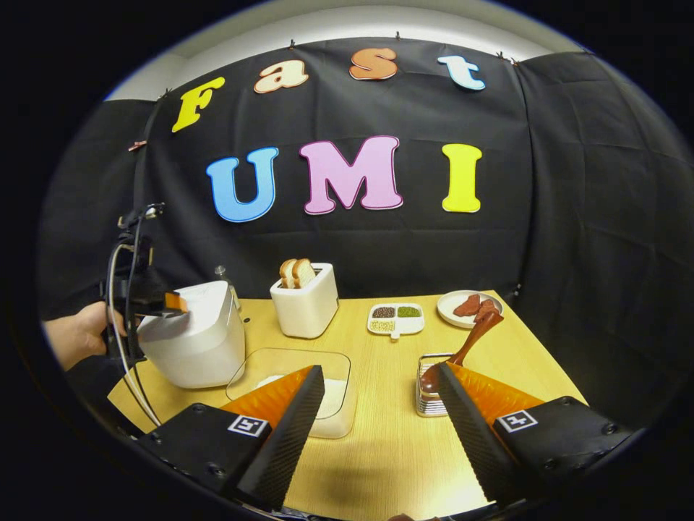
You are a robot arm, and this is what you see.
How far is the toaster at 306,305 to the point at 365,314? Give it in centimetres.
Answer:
21.5 centimetres
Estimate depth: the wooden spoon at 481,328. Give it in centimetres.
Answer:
30.6 centimetres
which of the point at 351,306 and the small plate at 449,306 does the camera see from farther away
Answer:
the point at 351,306
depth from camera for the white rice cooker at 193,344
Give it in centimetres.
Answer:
34.7 centimetres
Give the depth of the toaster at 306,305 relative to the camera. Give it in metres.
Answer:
0.559 metres
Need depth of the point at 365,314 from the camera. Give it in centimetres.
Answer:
69.2 centimetres
